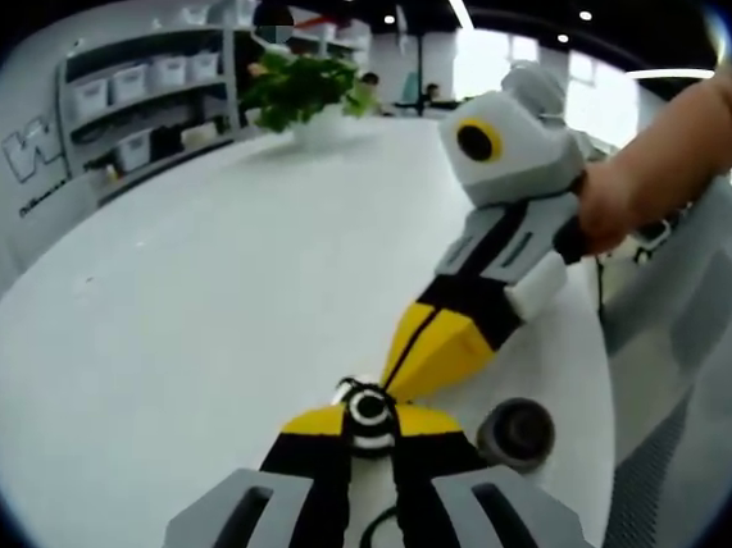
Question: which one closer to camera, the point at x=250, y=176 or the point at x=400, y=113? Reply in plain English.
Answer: Closer: the point at x=250, y=176

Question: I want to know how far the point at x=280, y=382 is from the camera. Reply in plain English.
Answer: Approximately 15.3 centimetres.

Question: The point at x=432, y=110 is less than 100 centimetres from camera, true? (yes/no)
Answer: no

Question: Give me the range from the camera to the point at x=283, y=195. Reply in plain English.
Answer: 40.2 centimetres, roughly.

